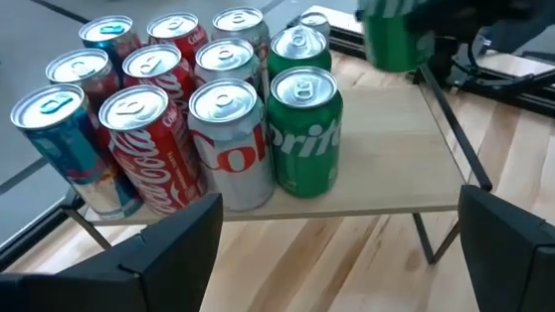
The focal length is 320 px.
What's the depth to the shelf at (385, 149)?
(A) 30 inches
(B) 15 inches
B
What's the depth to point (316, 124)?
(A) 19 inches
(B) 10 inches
B
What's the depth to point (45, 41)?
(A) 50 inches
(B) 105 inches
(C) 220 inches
B
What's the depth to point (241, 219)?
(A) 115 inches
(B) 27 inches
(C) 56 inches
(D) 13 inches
D
